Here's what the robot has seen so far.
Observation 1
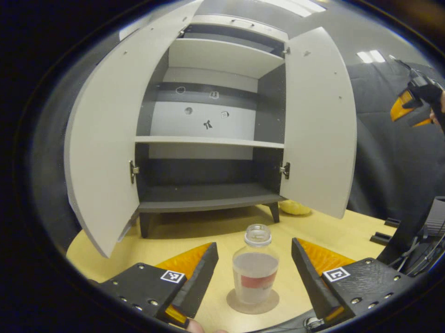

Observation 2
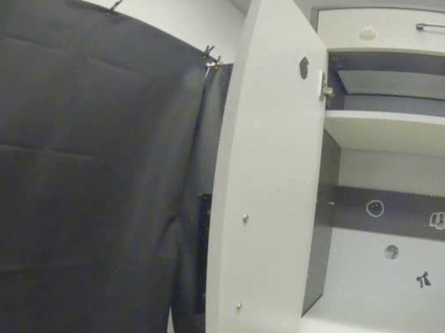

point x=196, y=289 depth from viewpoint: 99.6 cm.
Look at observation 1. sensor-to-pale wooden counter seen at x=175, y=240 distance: 39.5 cm.
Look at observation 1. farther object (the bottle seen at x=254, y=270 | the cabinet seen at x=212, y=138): The cabinet.
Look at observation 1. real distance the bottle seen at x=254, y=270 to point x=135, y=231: 46.6 cm.
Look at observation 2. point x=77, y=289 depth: 77.9 cm.
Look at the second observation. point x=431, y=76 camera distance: 46.7 cm.
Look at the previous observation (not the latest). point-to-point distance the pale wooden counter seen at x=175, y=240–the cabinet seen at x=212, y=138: 37.0 cm.
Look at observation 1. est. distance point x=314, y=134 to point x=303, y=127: 5.5 cm.
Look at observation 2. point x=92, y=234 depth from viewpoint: 86.7 cm.
